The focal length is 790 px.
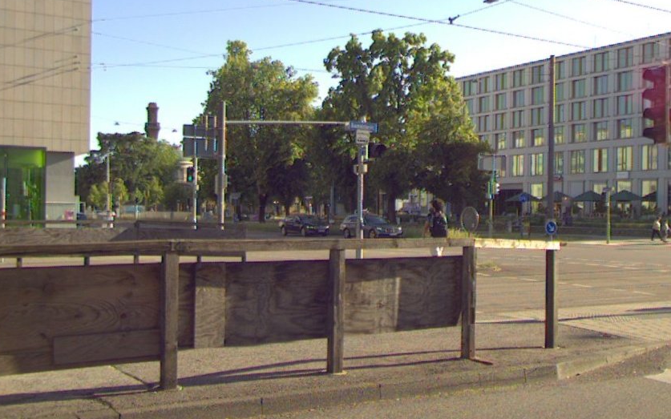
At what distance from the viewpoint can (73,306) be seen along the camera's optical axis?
5.44 m

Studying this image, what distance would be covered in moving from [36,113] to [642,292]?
31.7m

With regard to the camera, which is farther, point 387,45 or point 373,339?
point 387,45

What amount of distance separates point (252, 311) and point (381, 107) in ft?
199

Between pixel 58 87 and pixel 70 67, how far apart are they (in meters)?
1.13

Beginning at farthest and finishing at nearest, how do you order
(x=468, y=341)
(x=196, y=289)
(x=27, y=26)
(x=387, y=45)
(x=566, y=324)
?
(x=387, y=45) > (x=27, y=26) > (x=566, y=324) > (x=468, y=341) > (x=196, y=289)

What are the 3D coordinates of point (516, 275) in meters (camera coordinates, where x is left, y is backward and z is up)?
(-3.94, -17.17, -1.38)

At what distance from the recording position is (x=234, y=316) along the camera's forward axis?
20.0 feet

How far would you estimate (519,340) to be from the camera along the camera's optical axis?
8111 millimetres

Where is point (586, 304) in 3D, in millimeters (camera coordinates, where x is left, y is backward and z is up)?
(-3660, -11550, -1333)

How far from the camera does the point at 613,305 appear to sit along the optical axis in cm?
1125

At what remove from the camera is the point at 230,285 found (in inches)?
239

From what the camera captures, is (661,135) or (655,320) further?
(661,135)

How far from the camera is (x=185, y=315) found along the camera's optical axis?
5.89m

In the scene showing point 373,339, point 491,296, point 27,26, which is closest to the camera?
point 373,339

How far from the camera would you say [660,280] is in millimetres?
16129

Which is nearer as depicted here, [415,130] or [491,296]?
[491,296]

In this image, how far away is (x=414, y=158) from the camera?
6179cm

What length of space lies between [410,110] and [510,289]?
46843 mm

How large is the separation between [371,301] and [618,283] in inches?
403

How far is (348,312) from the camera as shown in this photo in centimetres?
661

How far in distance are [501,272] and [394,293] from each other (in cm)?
1130

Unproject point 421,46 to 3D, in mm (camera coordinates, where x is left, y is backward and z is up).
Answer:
(-7190, -66209, 13180)
